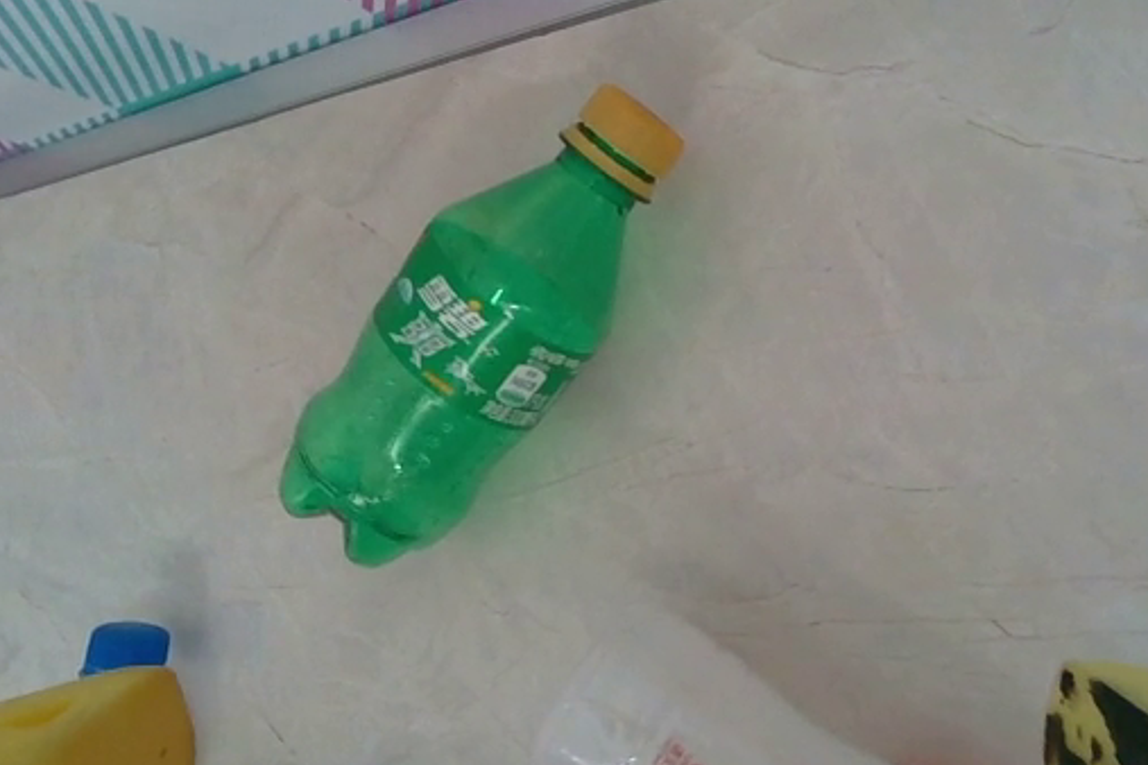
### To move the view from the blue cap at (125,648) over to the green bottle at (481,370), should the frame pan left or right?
Right

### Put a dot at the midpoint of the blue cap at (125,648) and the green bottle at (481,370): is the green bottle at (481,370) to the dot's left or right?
Right

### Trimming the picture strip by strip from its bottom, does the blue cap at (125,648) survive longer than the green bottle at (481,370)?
No

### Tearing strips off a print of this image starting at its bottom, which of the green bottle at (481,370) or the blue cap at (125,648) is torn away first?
The blue cap

